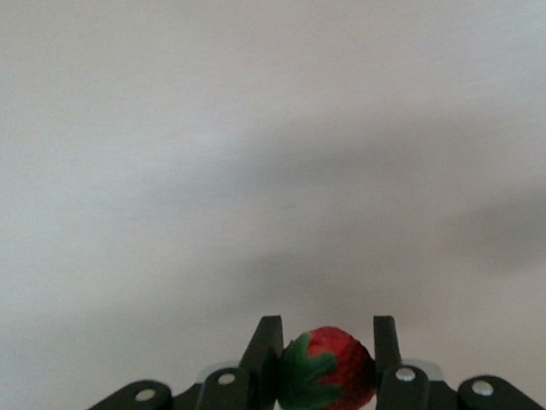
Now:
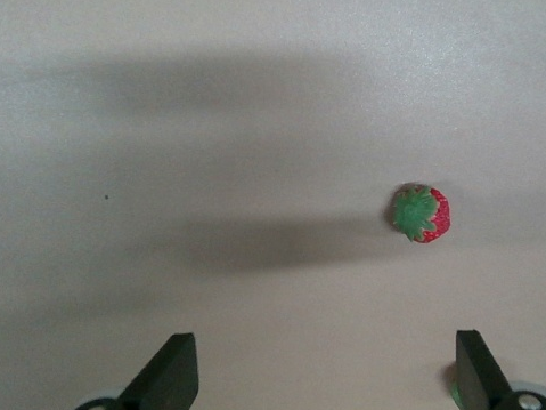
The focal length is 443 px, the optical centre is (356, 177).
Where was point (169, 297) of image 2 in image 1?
out of view
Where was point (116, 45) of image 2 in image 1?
out of view
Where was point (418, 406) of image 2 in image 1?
out of view
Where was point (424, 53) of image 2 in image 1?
out of view
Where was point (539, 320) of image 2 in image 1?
out of view
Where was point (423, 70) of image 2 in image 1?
out of view
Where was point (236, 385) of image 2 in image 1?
out of view
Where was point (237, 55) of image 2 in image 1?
out of view
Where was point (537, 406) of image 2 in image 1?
on the gripper
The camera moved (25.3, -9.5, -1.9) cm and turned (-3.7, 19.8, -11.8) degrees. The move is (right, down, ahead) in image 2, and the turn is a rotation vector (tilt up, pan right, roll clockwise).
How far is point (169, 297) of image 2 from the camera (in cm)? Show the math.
In image 1: out of view, so can't triangulate
Depth ≈ 26.7 cm
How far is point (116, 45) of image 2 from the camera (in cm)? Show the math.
In image 1: out of view, so can't triangulate
Depth ≈ 23.1 cm
